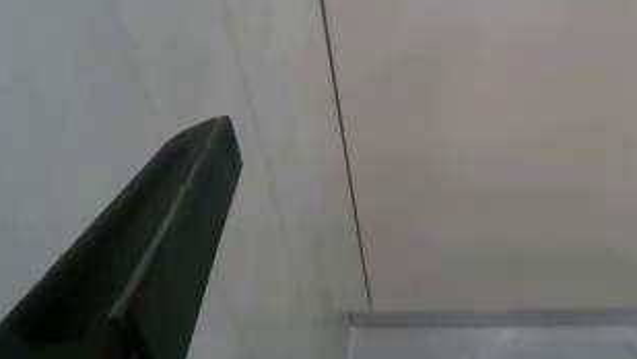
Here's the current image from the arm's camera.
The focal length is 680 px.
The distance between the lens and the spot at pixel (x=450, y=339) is 77.7 centimeters.
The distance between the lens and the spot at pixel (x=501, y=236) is 61.2 centimeters.
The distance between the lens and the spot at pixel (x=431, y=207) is 59.1 centimeters.
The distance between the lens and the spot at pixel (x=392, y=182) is 57.1 centimeters.
